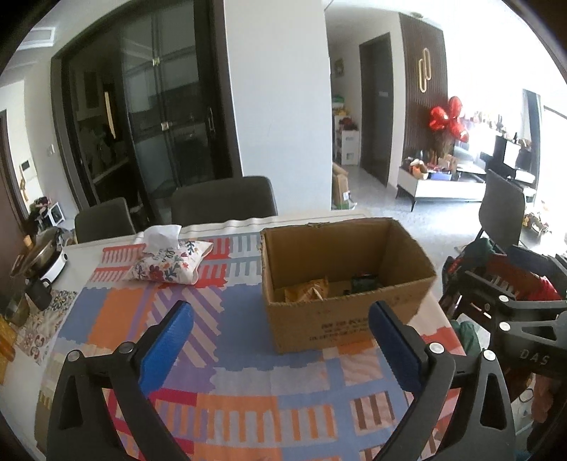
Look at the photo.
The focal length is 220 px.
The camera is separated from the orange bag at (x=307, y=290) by 36 cm.
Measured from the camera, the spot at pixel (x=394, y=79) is 170 cm away.
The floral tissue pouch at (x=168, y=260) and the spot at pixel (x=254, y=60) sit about 118 cm from each other.
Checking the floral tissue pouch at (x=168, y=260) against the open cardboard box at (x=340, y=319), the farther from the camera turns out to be the floral tissue pouch.
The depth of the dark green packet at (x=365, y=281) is 36 cm.
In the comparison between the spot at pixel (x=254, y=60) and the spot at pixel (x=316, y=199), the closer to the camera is the spot at pixel (x=254, y=60).
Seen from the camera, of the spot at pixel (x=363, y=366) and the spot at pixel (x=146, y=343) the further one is the spot at pixel (x=363, y=366).
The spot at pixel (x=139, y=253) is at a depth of 56 cm.
